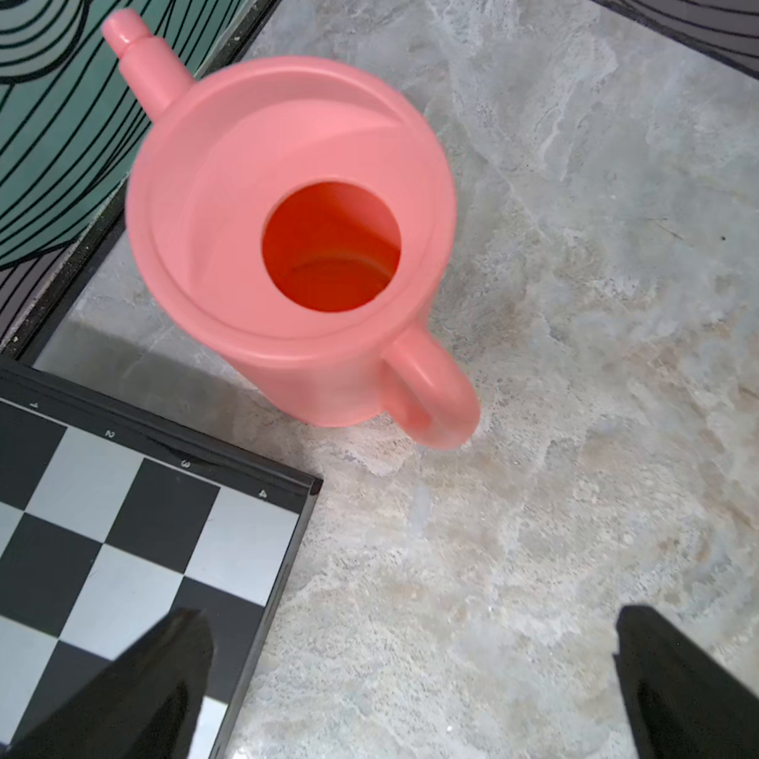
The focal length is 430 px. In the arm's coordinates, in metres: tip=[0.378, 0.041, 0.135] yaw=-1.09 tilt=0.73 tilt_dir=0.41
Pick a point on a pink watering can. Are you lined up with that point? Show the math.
Pink watering can: at (294, 201)
Where the gripper would land, going straight down: (395, 560)
Error right in the picture ≈ -0.035 m
Error up in the picture ≈ 0.108 m
Picture right, in the arm's axes = (cos(yaw), sin(yaw)) = (cos(-1.09), sin(-1.09)) = (0.462, -0.887)
Picture up, in the arm's axes = (-sin(yaw), cos(yaw)) = (0.887, 0.462)
Move = error right × picture right + error up × picture up = -0.035 × (0.462, -0.887) + 0.108 × (0.887, 0.462) = (0.080, 0.081) m
New position = tip + move = (0.378, 0.041) + (0.080, 0.081) = (0.458, 0.122) m
Distance to move = √(0.080² + 0.081²) = 0.114 m
Lined up (within 0.02 m)? 0.114 ≥ 0.02, so no
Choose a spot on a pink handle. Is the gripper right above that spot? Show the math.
Pink handle: at (429, 396)
Where the gripper would land, going straight down: (395, 560)
Error right in the picture ≈ 0.007 m
Error up in the picture ≈ 0.055 m
Picture right, in the arm's axes = (cos(yaw), sin(yaw)) = (cos(-1.09), sin(-1.09)) = (0.462, -0.887)
Picture up, in the arm's axes = (-sin(yaw), cos(yaw)) = (0.887, 0.462)
Move = error right × picture right + error up × picture up = 0.007 × (0.462, -0.887) + 0.055 × (0.887, 0.462) = (0.052, 0.019) m
New position = tip + move = (0.378, 0.041) + (0.052, 0.019) = (0.430, 0.060) m
Distance to move = √(0.052² + 0.019²) = 0.055 m
Lined up (within 0.02 m)? 0.055 ≥ 0.02, so no
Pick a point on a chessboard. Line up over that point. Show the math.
Chessboard: at (71, 517)
Where the gripper would land, going straight down: (395, 560)
Error right in the picture ≈ -0.134 m
Error up in the picture ≈ 0.019 m
Picture right, in the arm's axes = (cos(yaw), sin(yaw)) = (cos(-1.09), sin(-1.09)) = (0.462, -0.887)
Picture up, in the arm's axes = (-sin(yaw), cos(yaw)) = (0.887, 0.462)
Move = error right × picture right + error up × picture up = -0.134 × (0.462, -0.887) + 0.019 × (0.887, 0.462) = (-0.045, 0.128) m
New position = tip + move = (0.378, 0.041) + (-0.045, 0.128) = (0.333, 0.169) m
Distance to move = √((-0.045)² + 0.128²) = 0.136 m
Lined up already (within 0.02 m)? 0.136 ≥ 0.02, so no
